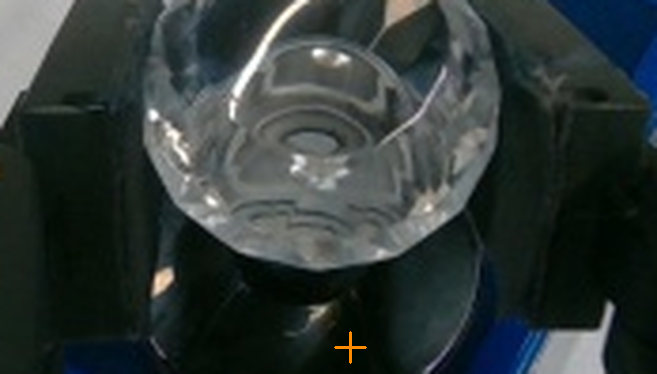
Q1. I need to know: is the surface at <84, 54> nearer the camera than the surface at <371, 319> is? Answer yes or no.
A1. Yes

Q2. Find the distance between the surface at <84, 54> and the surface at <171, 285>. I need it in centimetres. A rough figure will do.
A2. 3 centimeters

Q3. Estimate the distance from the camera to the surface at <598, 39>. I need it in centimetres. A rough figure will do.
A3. 16 centimeters

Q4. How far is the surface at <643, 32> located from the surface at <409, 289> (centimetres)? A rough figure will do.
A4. 8 centimeters

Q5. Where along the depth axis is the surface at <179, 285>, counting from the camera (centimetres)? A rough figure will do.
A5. 10 centimeters

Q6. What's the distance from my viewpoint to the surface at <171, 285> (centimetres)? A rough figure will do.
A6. 10 centimeters

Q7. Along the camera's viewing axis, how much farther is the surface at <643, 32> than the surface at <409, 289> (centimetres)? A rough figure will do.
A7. 5 centimeters

